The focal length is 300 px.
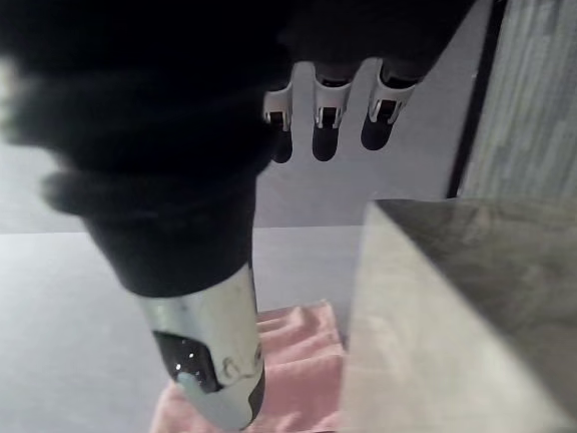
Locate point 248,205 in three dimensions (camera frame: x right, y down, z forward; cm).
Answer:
(-0.9, -0.2, 7.1)

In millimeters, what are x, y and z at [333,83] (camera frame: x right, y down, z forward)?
(18, -54, 126)

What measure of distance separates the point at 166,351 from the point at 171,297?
1.9 cm

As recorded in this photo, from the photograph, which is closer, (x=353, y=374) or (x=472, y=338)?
(x=472, y=338)

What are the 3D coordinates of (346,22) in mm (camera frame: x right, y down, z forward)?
(10, -36, 58)

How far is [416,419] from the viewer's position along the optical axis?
8.1cm

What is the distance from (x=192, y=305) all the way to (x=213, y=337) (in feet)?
0.035

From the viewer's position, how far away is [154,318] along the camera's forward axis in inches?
2.64

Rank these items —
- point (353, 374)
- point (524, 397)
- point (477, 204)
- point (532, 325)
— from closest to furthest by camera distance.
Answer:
1. point (524, 397)
2. point (532, 325)
3. point (353, 374)
4. point (477, 204)

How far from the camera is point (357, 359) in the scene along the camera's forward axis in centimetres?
11.9

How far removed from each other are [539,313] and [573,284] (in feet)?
0.102

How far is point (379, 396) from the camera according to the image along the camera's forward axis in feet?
0.327

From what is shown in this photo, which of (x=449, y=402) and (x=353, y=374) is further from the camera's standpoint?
(x=353, y=374)

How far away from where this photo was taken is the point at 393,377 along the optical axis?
3.76 inches

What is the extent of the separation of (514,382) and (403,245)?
0.055 metres

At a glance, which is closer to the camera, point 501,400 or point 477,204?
point 501,400

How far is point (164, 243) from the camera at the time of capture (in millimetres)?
58

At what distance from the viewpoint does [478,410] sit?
0.214ft

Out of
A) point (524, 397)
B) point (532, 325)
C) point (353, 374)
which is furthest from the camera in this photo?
point (353, 374)

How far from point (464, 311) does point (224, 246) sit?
6.4 centimetres

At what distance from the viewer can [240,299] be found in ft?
0.246

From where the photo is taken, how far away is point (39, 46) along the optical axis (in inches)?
1.62

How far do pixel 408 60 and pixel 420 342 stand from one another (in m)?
0.078
